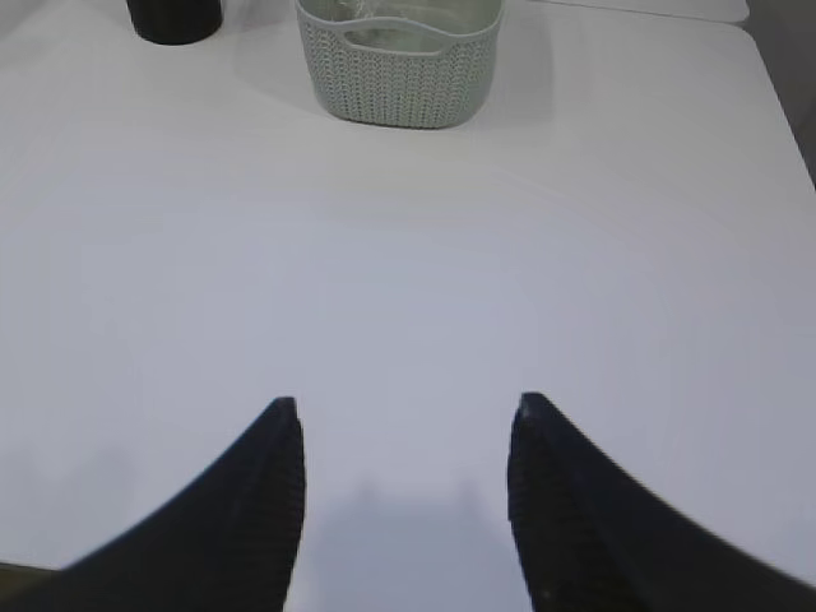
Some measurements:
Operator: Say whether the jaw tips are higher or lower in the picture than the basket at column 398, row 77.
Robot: lower
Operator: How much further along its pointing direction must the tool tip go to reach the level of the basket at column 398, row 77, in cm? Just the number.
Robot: 37.8
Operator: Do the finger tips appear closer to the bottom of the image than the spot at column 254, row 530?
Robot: no
